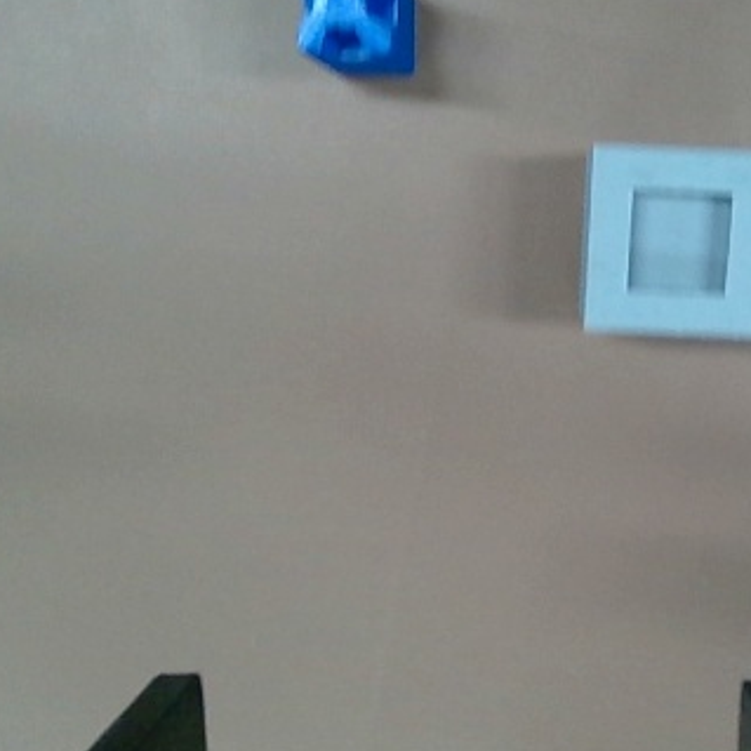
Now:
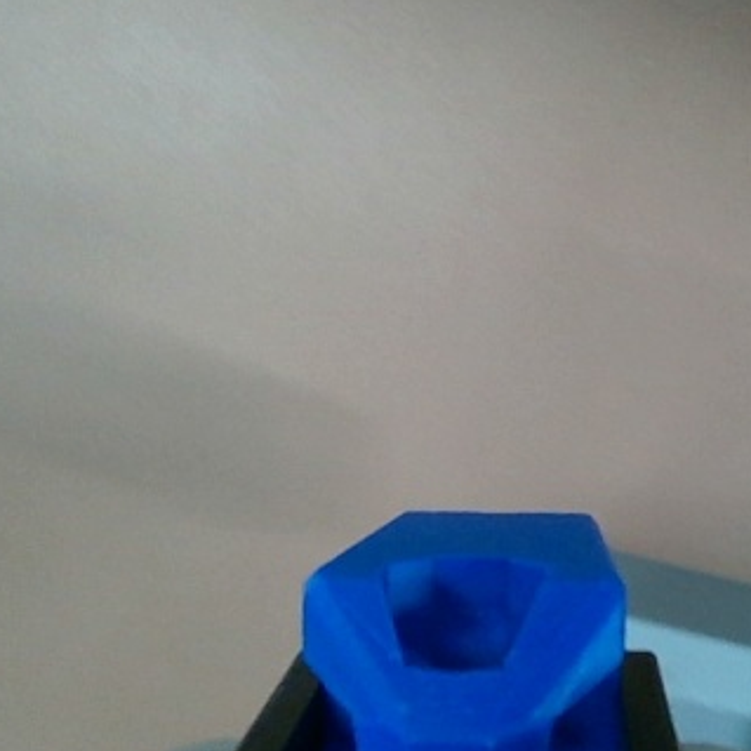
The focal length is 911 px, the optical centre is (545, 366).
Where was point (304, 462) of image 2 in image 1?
[396, 142]
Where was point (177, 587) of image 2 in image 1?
[332, 245]
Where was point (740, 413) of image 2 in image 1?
[677, 45]
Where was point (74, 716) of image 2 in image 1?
[285, 346]
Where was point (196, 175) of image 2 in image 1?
out of view
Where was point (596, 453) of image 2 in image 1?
[587, 94]
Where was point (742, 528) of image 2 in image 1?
[694, 125]
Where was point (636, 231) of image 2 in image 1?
out of view
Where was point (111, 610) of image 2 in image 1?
[293, 270]
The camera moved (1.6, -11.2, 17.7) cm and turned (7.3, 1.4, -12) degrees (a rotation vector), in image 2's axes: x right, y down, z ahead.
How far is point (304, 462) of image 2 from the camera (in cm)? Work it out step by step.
Same point in image 1: (396, 142)
Lens distortion: small
With the camera's turn undone = (396, 142) rotated by (-7.3, -1.4, 12) degrees = (414, 233)
Shift in y = 233 - 462 = -229 px
Pixels from centre = 233 - 366 = -133 px
Depth = (focal length × move down - pixels from centre × move ahead) / shift = (911 × (-11.2) - (-133) × 17.7) / (-229) = (-10203.2 - (-2354.1)) / (-229) = -7849.1 / (-229) = 34.3 cm
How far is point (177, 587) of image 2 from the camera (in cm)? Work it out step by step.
Same point in image 1: (332, 245)
Lens distortion: small
With the camera's turn undone = (332, 245) rotated by (-7.3, -1.4, 12) degrees = (329, 317)
Shift in y = 317 - 587 = -270 px
Pixels from centre = 317 - 366 = -49 px
Depth = (focal length × move down - pixels from centre × move ahead) / shift = (911 × (-11.2) - (-49) × 17.7) / (-270) = (-10203.2 - (-867.3)) / (-270) = -9335.9 / (-270) = 34.6 cm
